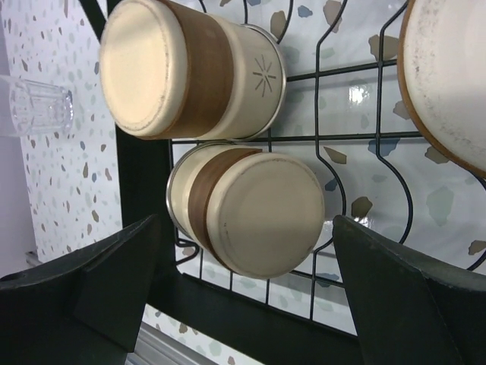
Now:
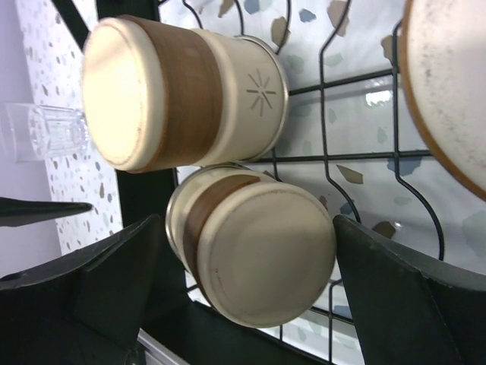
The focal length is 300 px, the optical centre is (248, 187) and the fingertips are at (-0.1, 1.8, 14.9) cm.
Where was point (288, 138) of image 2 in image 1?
[282, 121]
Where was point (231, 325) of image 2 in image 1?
[219, 292]
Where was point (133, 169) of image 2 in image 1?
[148, 135]
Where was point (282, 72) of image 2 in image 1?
[282, 60]
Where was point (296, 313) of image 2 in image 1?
[288, 267]
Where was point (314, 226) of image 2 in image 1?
[307, 195]
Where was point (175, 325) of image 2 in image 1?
[166, 292]
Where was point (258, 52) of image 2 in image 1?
[263, 40]
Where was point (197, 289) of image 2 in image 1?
[188, 261]
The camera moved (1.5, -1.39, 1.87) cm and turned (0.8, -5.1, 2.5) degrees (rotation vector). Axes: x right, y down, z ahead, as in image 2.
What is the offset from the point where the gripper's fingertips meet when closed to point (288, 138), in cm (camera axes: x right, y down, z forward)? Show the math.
Match in image 1: (282, 121)
Lens distortion: small
Corrected for the turn = (282, 121) rotated by (-0.8, 5.1, -2.5) degrees = (306, 122)
Parallax in x = 306 - 288 = 18 px
Pixels from centre = 306 - 248 = 58 px
Depth = (focal length * move right - pixels from centre * move ahead) / parallax = (300 * 1.5 - 58 * 1.87) / 18 = (450 - 108.46) / 18 = 341.54 / 18 = 19.0 cm
Right of the camera = (x - centre x) * depth / focal length = (288 - 248) * 19.0 / 300 = 2.5 cm
Down from the camera = (y - centre y) * depth / focal length = (138 - 187) * 19.0 / 300 = -3.1 cm
Offset = (right, down, depth) - fingertips = (2.5, -3.1, 19.0) - (-0.1, 1.8, 14.9) = (2.6, -4.9, 4.1) cm
Between the fingers? no
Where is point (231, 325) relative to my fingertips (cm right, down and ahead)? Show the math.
Match in image 1: (219, 292)
Lens distortion: small
Corrected for the turn = (219, 292) rotated by (-0.8, 5.1, -2.5) degrees = (250, 297)
Parallax in y = 297 - 325 = -28 px
Pixels from centre = 297 - 187 = 110 px
Depth = (focal length * move down - pixels from centre * move ahead) / parallax = (300 * (-1.39) - 110 * 1.87) / (-28) = (-417 - 205.7) / (-28) = -622.7 / (-28) = 22.2 cm
Right of the camera = (x - centre x) * depth / focal length = (231 - 248) * 22.2 / 300 = -1.3 cm
Down from the camera = (y - centre y) * depth / focal length = (325 - 187) * 22.2 / 300 = 10.2 cm
Offset = (right, down, depth) - fingertips = (-1.3, 10.2, 22.2) - (-0.1, 1.8, 14.9) = (-1.2, 8.4, 7.3) cm
Between the fingers? no
